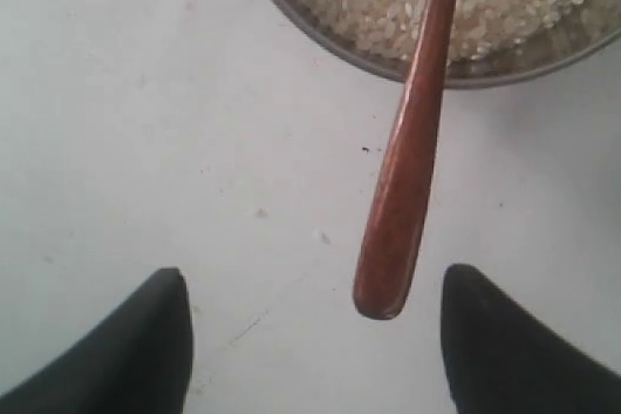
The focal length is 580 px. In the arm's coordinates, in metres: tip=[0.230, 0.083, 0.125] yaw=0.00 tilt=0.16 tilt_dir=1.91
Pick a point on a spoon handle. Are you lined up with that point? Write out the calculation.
Spoon handle: at (393, 236)
Where the gripper would land: (324, 205)
Gap right in the picture ≈ 0.019 m
Gap up in the picture ≈ 0.013 m, ignoring height (the point only appears below the landing spot because of the viewpoint)
Picture right, in the arm's axes = (cos(yaw), sin(yaw)) = (cos(0.00), sin(0.00)) = (1.000, 0.000)
Picture up, in the arm's axes = (-sin(yaw), cos(yaw)) = (0.000, 1.000)
Move = gap right × picture right + gap up × picture up = 0.019 × (1.000, 0.000) + 0.013 × (0.000, 1.000) = (0.019, 0.013) m
Target = tip + move = (0.230, 0.083) + (0.019, 0.013) = (0.249, 0.096) m
Distance to move = √(0.019² + 0.013²) = 0.023 m
Lined up (within 0.02 m)? 0.023 ≥ 0.02, so no
